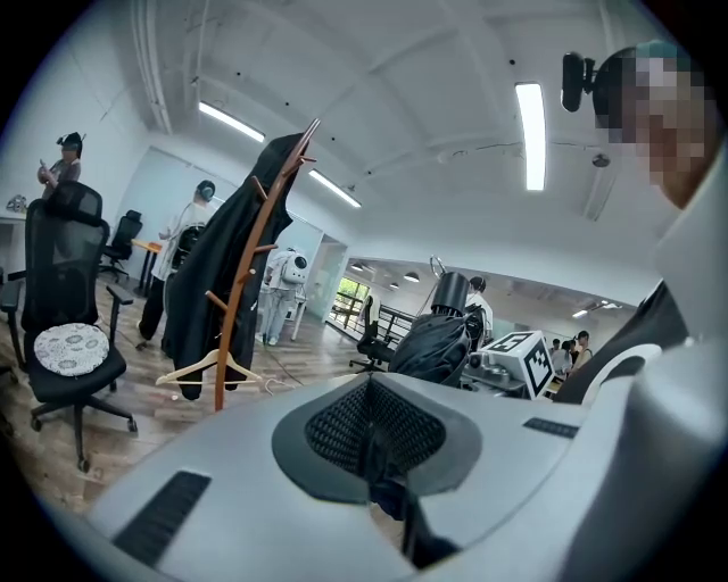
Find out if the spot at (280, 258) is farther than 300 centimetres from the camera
no
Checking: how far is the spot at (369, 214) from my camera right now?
about 462.9 centimetres
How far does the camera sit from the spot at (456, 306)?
about 17.9 centimetres
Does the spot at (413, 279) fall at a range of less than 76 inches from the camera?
no
